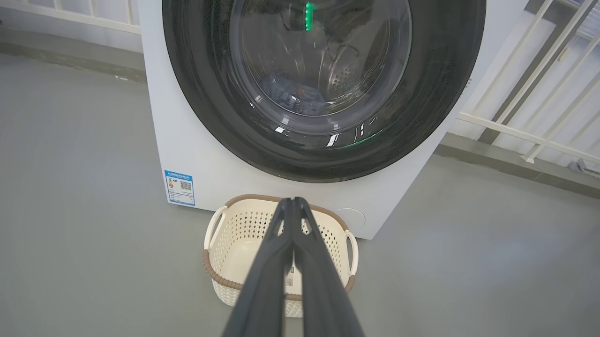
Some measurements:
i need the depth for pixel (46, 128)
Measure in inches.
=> 25.5 in
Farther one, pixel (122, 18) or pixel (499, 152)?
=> pixel (499, 152)
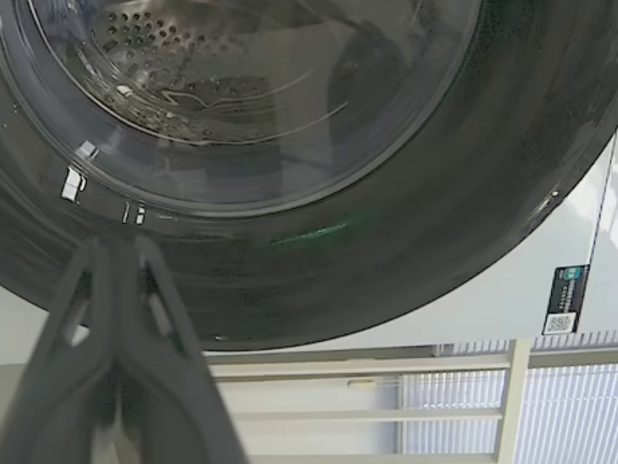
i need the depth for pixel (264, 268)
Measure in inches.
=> 16.9 in
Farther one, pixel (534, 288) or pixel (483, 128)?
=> pixel (534, 288)
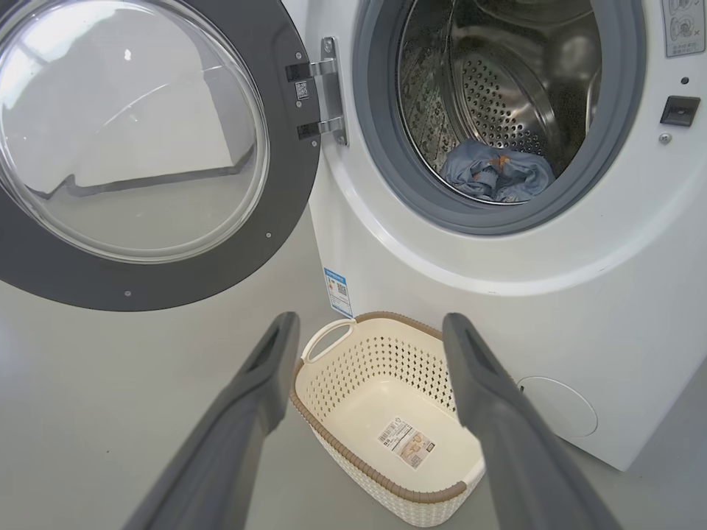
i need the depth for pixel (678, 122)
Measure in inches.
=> 10.2 in
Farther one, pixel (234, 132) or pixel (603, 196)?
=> pixel (234, 132)
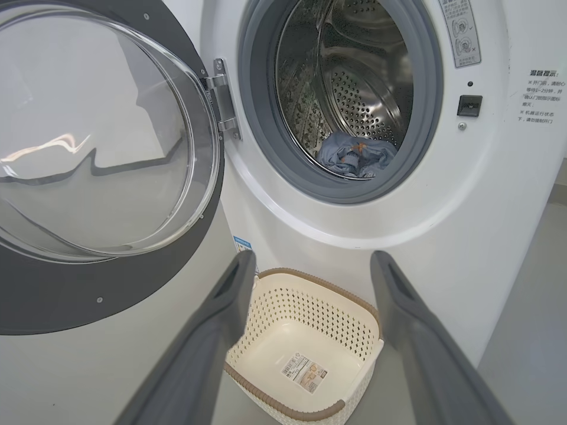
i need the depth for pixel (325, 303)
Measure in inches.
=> 21.5 in
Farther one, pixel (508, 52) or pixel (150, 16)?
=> pixel (150, 16)
